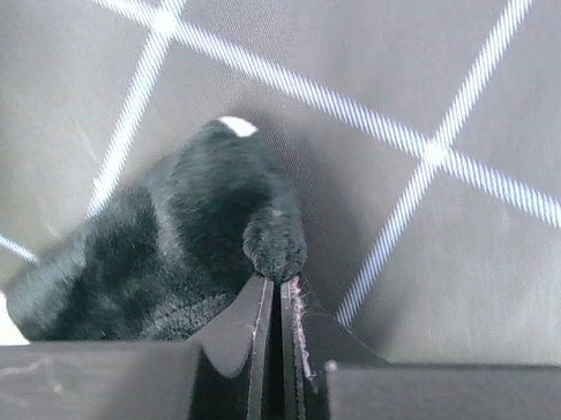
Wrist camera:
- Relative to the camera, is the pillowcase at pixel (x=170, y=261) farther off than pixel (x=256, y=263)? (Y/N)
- Y.
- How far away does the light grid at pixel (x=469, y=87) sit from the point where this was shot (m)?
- 0.145 m.
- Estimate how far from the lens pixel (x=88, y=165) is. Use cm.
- 17.9 cm.
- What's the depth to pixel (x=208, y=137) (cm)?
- 16.1 cm.
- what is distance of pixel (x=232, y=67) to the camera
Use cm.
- 16.1 cm.
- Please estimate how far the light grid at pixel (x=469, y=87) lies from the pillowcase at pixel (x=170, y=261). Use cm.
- 11.7 cm.
